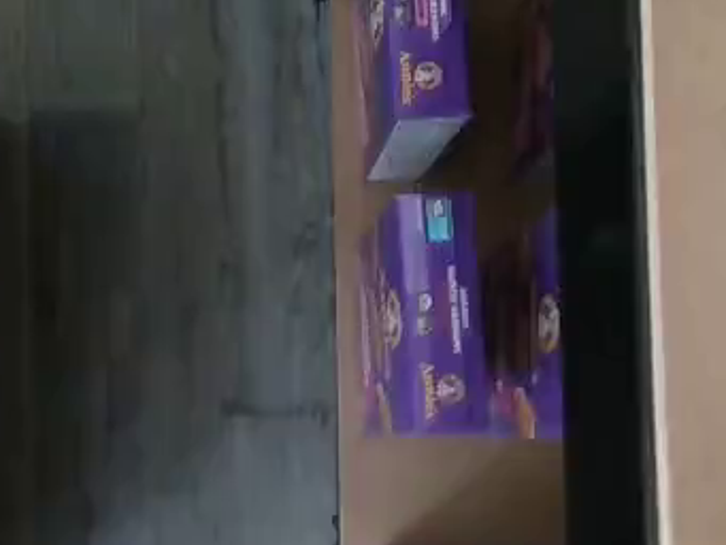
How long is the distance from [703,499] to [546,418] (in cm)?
50.7

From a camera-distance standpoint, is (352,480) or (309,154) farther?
(309,154)

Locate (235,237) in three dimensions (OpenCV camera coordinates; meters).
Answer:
(-0.101, -0.028, 1.013)

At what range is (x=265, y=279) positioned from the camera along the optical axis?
101.2 cm

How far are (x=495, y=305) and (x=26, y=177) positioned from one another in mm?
382

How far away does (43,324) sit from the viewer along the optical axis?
3.229 ft

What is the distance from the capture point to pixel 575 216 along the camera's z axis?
337 millimetres

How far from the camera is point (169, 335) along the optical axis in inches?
39.20

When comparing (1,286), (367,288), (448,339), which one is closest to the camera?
(448,339)

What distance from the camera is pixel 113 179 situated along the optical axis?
39.65 inches

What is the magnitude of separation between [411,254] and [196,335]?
31.0 cm

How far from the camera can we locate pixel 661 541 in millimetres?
283

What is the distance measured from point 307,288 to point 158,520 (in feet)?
0.703

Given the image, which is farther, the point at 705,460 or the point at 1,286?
the point at 1,286

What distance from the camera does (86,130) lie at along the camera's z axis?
39.74 inches

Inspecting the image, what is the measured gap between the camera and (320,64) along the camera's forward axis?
104.2cm

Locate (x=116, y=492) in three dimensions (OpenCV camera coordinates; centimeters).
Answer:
(-18.9, 16.9, 97.4)

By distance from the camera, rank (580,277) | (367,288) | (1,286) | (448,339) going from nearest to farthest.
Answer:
(580,277) → (448,339) → (367,288) → (1,286)

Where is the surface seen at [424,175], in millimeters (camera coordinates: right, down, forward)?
(46, -72, 958)

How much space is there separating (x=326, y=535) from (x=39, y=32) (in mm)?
457

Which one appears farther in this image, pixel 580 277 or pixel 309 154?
pixel 309 154

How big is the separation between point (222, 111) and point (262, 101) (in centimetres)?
3.4

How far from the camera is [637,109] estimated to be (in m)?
0.298
